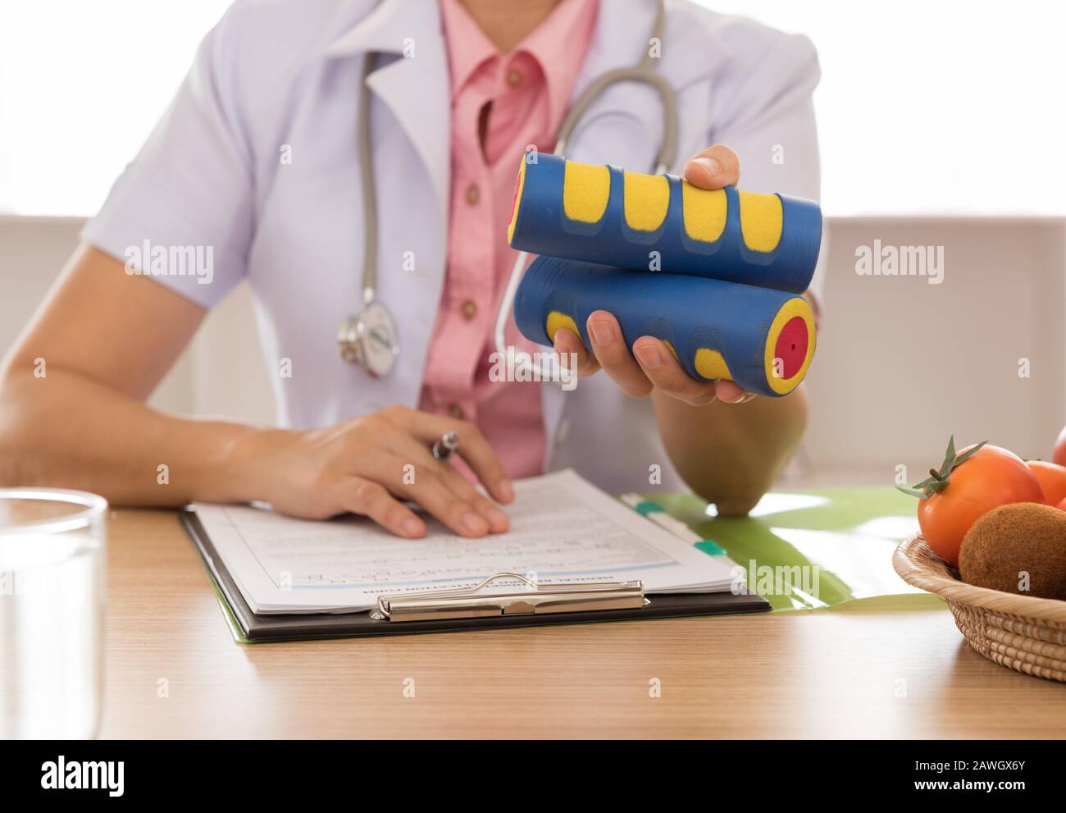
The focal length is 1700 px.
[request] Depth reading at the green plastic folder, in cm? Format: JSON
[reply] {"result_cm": 87.6}
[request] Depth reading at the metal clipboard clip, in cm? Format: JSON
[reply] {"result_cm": 72.9}
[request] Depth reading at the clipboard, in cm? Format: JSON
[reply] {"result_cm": 72.3}
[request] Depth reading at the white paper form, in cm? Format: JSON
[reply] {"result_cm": 80.0}
